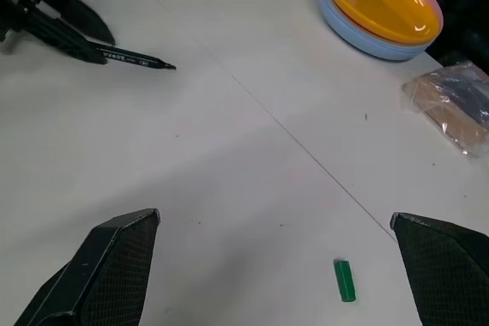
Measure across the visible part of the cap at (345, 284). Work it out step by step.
True span ≈ 3.7 cm
Endpoints: (340, 259), (350, 302)
Apparent span = sqrt((350 - 340)^2 + (302 - 259)^2) = 44 px
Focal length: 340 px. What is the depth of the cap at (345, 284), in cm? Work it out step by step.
Distance = focal length * true span / apparent span = 340 * 3.7 / 44 = 28.6 cm
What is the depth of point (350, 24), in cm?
48.9
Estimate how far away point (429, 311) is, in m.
0.084
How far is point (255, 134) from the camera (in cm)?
36.3
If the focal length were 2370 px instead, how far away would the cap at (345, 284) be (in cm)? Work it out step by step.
Distance = focal length * true span / apparent span = 2370 * 3.7 / 44 = 199.3 cm
